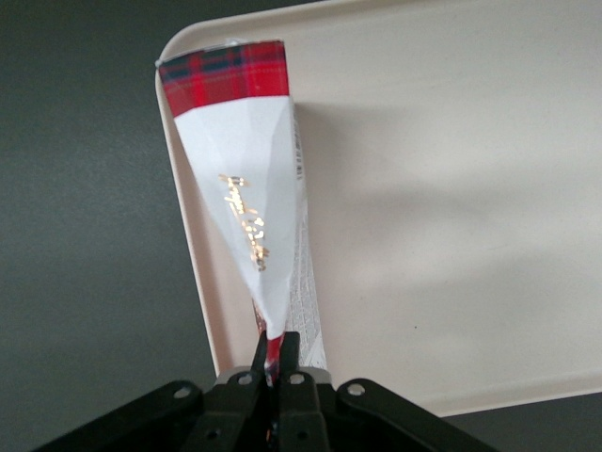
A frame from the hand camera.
### Quick one: depth of the thin box at (246, 187)? Report lengths in meters. Round it.
0.13 m

### Please determine how far apart the tray floor at (452, 187) and the thin box at (246, 187) are. Report lengths in meters. Round it.
0.15 m

### If you measured straight from the spot at pixel (406, 330) to the spot at pixel (427, 428) with a ruler, what would you get? Report lengths in meters. Round it.
0.16 m

### Which one's further back, the tray floor at (452, 187) or the spot at pixel (248, 176)?
the tray floor at (452, 187)

### What's the as-the-crow-flies distance from the spot at pixel (485, 226) to the spot at pixel (388, 169)? Report lengths in meters. Round it.
0.07 m

